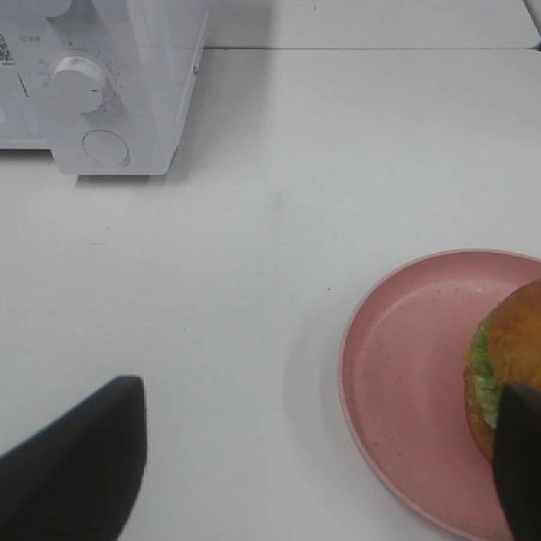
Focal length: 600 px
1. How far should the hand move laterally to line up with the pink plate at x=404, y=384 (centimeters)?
Right: 5.5cm
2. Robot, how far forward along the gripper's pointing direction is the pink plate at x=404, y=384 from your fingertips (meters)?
0.235m
